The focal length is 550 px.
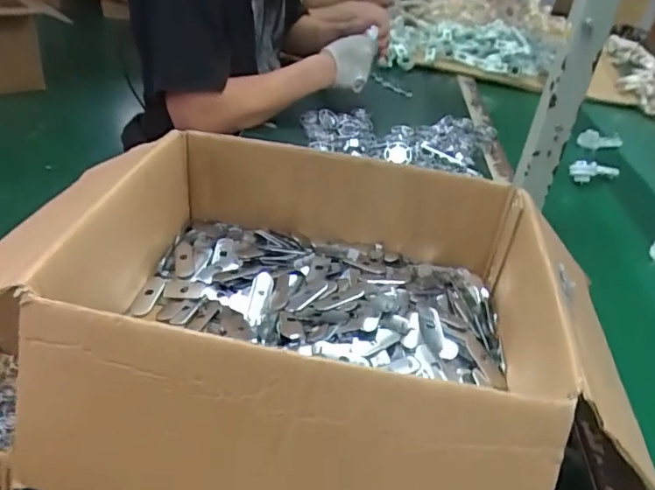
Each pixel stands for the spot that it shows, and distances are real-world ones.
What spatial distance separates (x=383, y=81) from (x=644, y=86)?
1.956ft

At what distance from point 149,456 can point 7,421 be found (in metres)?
1.027

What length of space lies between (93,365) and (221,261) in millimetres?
223

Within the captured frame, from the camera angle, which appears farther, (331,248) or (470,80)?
(470,80)

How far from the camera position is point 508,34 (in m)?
1.280

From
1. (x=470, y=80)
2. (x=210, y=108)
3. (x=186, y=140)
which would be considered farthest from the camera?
(x=470, y=80)

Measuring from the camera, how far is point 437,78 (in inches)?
49.82

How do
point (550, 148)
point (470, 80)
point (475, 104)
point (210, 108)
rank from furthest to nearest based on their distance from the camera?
point (470, 80) → point (475, 104) → point (210, 108) → point (550, 148)

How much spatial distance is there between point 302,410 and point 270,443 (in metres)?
0.032

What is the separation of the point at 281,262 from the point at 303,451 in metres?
0.250

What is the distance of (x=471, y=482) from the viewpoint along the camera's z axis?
320mm

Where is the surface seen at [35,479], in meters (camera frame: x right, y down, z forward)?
(-0.192, 0.154, 0.360)

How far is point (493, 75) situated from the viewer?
1.231 metres

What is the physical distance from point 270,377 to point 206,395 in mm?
44

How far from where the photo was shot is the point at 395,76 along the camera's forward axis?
1.224 metres

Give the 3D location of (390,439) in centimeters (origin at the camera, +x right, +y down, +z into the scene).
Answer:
(3.6, 11.3, 32.0)

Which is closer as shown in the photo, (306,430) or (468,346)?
(306,430)

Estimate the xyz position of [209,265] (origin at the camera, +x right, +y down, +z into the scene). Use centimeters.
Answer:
(-11.6, 2.0, 54.3)

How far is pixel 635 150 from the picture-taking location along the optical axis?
53.30 inches

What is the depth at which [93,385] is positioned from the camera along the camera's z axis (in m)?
0.342

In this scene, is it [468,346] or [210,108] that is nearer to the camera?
[468,346]

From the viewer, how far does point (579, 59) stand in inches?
23.15

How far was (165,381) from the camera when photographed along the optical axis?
330 mm
